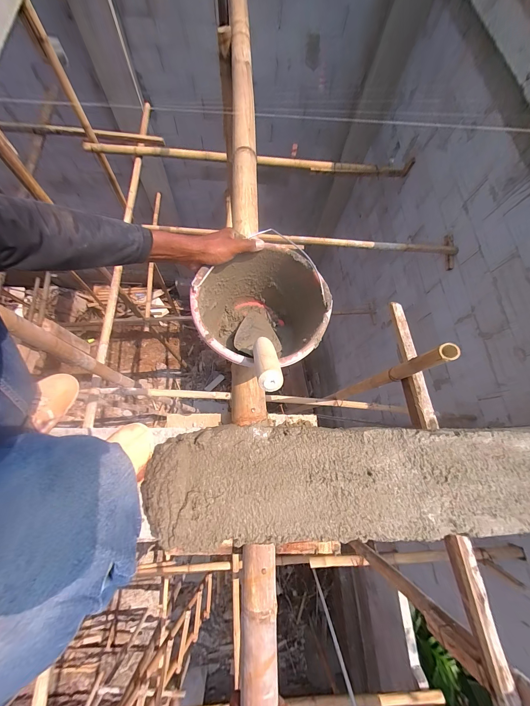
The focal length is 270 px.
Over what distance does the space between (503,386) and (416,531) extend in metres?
1.661

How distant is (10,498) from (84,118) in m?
2.804

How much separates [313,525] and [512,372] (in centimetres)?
179.8

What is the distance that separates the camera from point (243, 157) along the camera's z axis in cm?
76.4

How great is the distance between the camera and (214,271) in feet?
1.614

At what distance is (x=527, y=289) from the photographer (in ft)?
4.952

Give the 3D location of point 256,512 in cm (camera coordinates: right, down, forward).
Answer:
(-1.7, 29.7, 49.2)

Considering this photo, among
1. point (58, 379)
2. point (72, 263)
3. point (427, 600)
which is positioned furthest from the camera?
point (427, 600)

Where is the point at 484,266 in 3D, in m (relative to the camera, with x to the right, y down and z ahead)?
(1.441, -0.565, 1.771)

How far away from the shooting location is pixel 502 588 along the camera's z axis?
5.180 ft

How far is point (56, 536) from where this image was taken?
15.2 centimetres

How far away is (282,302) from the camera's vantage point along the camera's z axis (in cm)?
60.5

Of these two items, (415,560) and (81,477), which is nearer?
(81,477)

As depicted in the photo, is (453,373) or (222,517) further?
(453,373)

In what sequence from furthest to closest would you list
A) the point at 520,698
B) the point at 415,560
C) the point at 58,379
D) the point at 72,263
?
the point at 415,560
the point at 520,698
the point at 58,379
the point at 72,263

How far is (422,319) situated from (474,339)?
508 millimetres

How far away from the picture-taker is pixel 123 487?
0.205 metres

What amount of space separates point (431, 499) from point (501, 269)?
178.6 cm

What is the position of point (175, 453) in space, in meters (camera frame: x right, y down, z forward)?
(-0.168, 0.190, 0.494)

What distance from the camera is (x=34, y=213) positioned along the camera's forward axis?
0.315m

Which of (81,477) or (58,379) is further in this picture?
(58,379)

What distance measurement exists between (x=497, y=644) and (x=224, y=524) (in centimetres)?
89.0

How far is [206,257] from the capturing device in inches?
17.97
